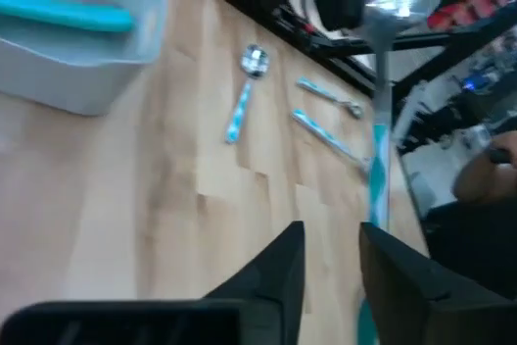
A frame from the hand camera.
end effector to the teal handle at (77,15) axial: 182mm
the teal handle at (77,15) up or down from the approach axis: up
